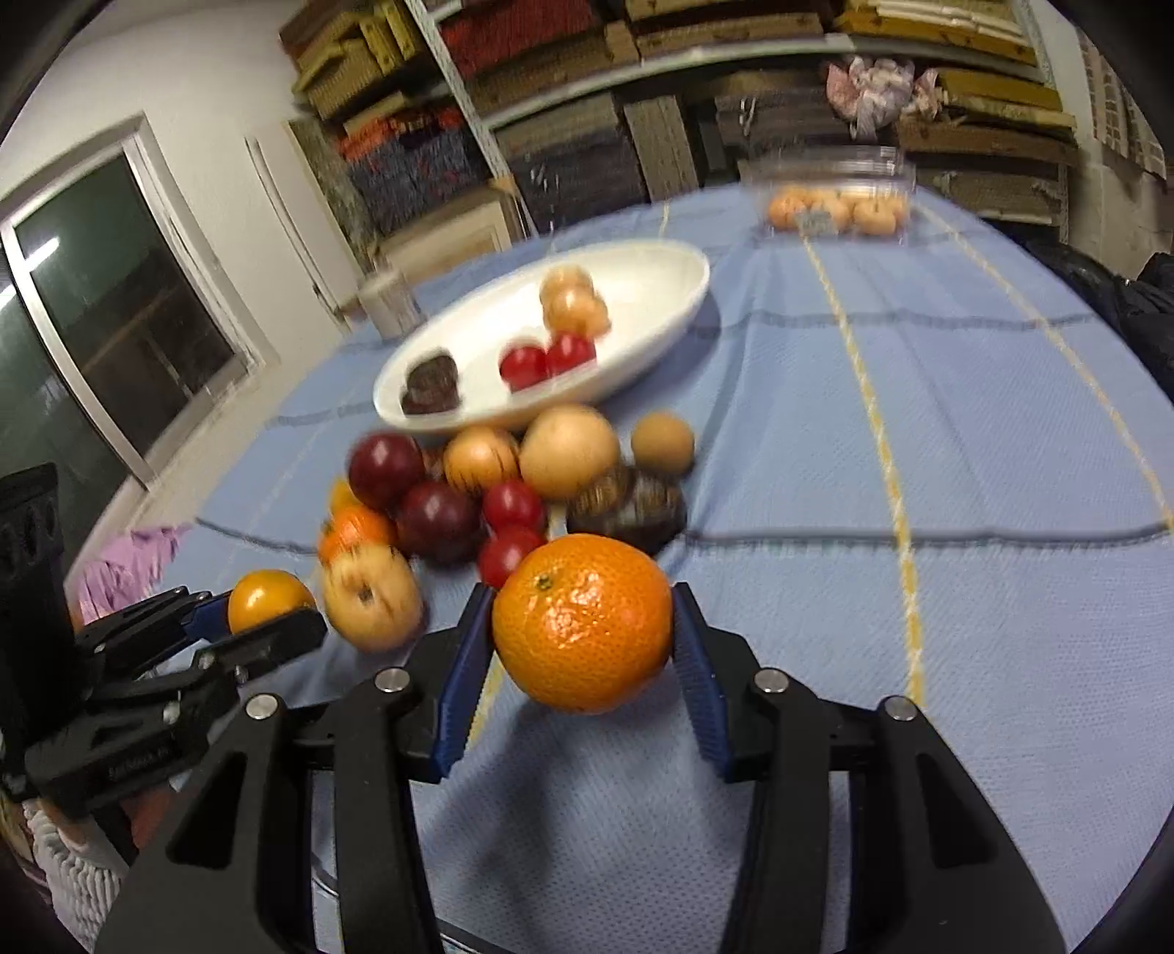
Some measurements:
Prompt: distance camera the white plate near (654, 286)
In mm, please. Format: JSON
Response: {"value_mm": 321}

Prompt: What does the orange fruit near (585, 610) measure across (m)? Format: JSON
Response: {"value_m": 0.043}

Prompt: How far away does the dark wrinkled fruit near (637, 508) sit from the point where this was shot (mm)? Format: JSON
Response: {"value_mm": 165}

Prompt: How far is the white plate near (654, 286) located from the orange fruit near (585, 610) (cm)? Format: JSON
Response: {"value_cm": 29.3}

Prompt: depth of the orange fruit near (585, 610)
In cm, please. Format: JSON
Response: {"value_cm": 9.7}

